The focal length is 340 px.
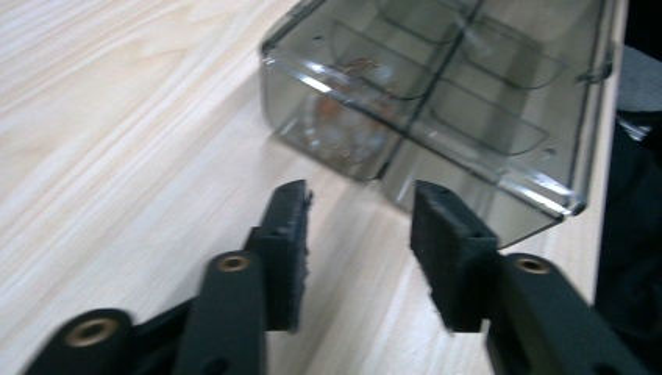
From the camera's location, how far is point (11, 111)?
14.7cm

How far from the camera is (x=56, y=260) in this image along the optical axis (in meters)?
0.123

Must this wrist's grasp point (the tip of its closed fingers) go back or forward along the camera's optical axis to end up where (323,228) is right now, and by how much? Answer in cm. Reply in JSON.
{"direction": "forward", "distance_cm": 3.3}

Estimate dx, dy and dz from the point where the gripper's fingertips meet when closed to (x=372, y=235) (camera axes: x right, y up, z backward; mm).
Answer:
(9, -13, -36)

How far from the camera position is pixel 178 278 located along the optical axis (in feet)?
0.417

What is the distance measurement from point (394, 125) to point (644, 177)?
307 mm

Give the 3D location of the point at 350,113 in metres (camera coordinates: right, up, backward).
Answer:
(0.007, 0.028, -0.127)

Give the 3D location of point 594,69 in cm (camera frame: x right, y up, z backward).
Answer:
(12.4, 5.6, -15.8)

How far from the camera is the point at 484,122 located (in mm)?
193

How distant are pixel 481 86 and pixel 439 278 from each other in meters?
0.163

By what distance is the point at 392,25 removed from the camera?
221 millimetres

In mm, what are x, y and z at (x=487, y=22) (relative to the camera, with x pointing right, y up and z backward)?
(112, 118, -241)

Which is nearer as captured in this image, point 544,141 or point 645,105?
point 544,141

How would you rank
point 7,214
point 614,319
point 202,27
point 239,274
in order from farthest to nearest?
point 614,319 → point 202,27 → point 7,214 → point 239,274

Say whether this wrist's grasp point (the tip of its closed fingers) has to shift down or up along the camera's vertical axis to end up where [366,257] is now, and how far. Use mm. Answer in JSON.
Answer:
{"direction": "down", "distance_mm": 22}

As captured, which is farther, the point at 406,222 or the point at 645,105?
the point at 645,105

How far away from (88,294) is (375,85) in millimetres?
164

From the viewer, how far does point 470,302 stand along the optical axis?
2.96 inches

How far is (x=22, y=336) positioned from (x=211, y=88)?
0.124 m

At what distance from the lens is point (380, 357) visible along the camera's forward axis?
12.7cm

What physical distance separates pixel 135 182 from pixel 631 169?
1.251 ft

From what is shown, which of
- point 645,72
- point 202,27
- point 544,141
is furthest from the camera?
point 645,72

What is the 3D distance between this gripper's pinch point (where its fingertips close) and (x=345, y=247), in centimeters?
3.6

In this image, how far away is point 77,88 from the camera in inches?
6.25

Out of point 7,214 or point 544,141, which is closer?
point 7,214

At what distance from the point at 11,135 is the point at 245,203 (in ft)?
0.337

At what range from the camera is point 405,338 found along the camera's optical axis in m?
0.131
